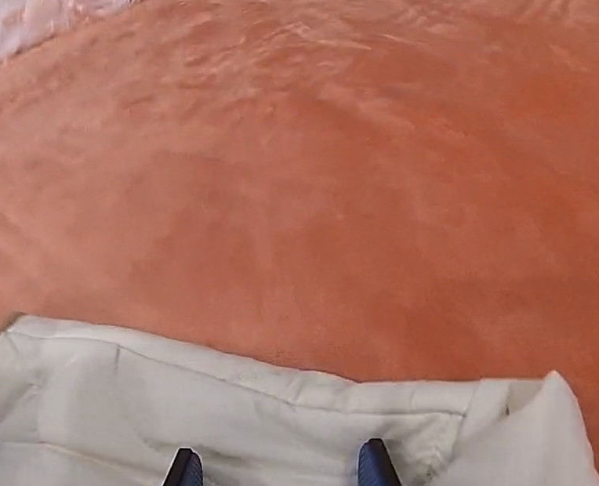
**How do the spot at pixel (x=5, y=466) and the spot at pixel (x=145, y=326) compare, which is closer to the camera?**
Of the spot at pixel (x=5, y=466) and the spot at pixel (x=145, y=326), the one in front from the camera's view is the spot at pixel (x=5, y=466).

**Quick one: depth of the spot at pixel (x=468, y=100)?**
The camera sees the spot at pixel (x=468, y=100) at a depth of 0.237 m.

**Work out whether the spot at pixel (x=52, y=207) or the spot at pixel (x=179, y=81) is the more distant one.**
Between the spot at pixel (x=52, y=207) and the spot at pixel (x=179, y=81), the greater distance from the camera belongs to the spot at pixel (x=179, y=81).

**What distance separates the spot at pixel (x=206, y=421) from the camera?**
From the look of it, the spot at pixel (x=206, y=421) is 0.126 m from the camera.

